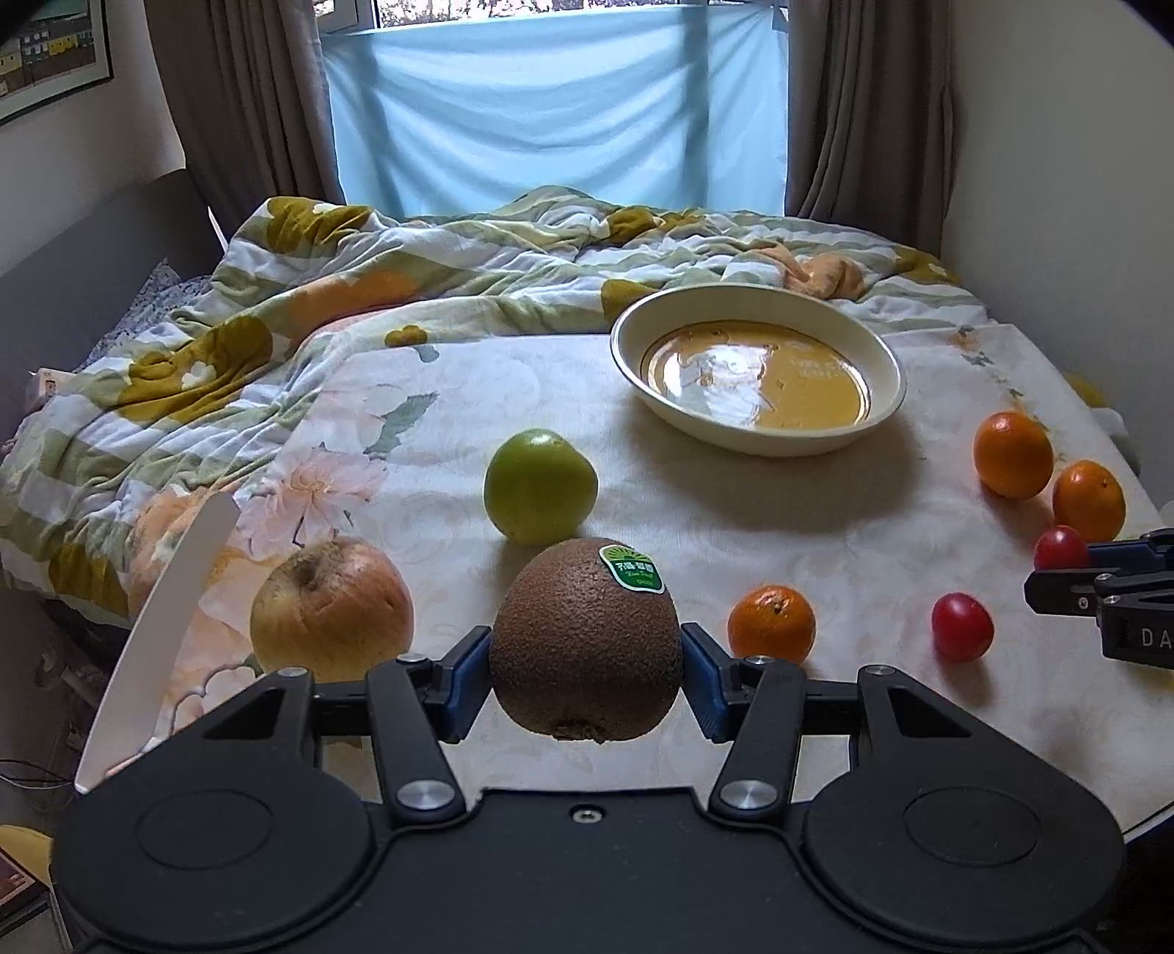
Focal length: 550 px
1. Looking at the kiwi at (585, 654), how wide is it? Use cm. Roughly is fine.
4 cm
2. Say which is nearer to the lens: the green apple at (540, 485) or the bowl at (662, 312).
The green apple
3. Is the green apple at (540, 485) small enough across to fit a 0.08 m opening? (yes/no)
Yes
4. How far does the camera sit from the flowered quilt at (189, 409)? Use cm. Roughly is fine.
72 cm
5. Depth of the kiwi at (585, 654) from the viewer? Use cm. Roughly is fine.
11 cm
